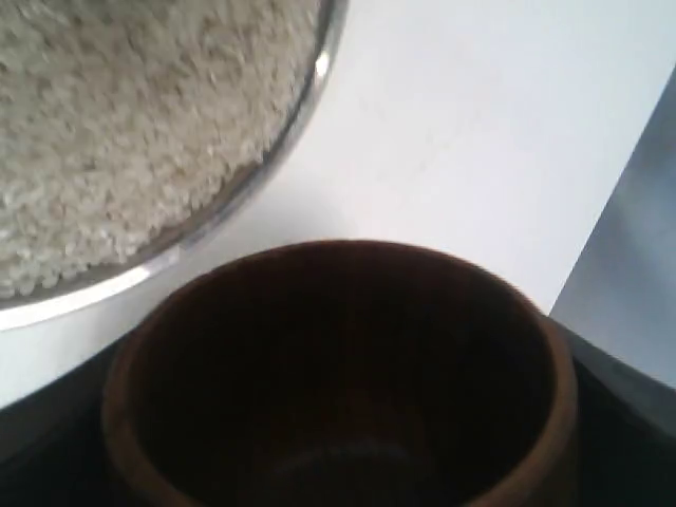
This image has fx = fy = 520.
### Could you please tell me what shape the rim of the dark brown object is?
The rim of the dark brown object is round.

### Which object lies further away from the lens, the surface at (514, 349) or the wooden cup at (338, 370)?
the wooden cup at (338, 370)

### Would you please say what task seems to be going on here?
It may be scooping or pouring pale, rice-like grains with a dark brown cup, though a single photo doesn't make this certain.

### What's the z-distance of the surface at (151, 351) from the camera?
9.3 cm

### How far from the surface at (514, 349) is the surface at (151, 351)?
6.8 cm

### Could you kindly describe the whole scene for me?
A dark brown, cup-like vessel fills the lower middle of the view, with dark shapes on either side of it. At the upper left is a container with a shiny rim, holding many small pale grains that look like rice. Both are seen against a white surface, with a grey area beyond its edge on the right.

